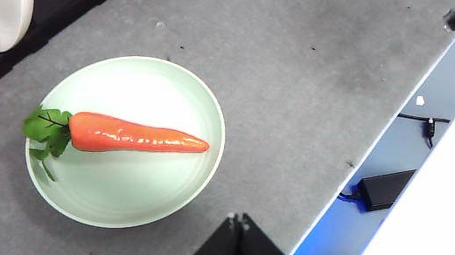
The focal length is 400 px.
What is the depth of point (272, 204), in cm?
41.3
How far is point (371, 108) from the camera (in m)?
0.47
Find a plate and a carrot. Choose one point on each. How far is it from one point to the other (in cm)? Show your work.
Plate: pixel (112, 189), depth: about 41.0 cm
Carrot: pixel (94, 131), depth: about 40.0 cm
Gap across the image: about 6.2 cm
Depth gap = 41.0 - 40.0 = 1.0 cm
Total distance = sqrt(gap across the image^2 + depth gap^2) = sqrt(6.2^2 + 1.0^2) = 6.3 cm
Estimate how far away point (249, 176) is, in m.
0.43
